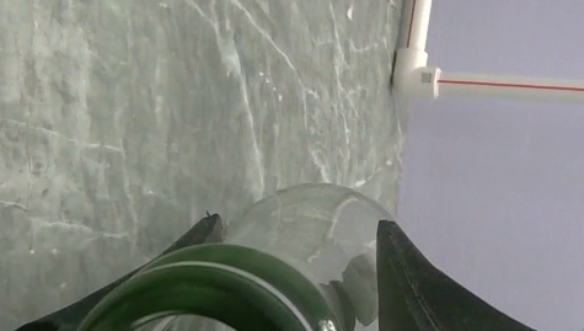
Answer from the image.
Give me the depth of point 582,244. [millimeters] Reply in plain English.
Point 582,244 is at a depth of 603 millimeters.
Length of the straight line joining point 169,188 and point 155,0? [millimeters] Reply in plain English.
As the crow flies, point 169,188 to point 155,0 is 78 millimeters.
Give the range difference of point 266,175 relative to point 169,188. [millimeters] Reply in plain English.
The camera's distance to point 266,175 is greater than its distance to point 169,188 by 86 millimeters.
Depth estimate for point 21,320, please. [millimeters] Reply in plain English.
Looking through the camera, point 21,320 is about 173 millimeters away.
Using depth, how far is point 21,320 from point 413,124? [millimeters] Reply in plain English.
The direct distance between point 21,320 and point 413,124 works out to 569 millimeters.
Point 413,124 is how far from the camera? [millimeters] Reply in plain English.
From the look of it, point 413,124 is 677 millimeters from the camera.
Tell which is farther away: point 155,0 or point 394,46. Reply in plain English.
Measured from the camera, the farther of point 155,0 and point 394,46 is point 394,46.
